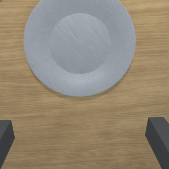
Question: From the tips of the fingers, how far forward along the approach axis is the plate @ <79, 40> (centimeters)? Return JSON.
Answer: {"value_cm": 30.5}

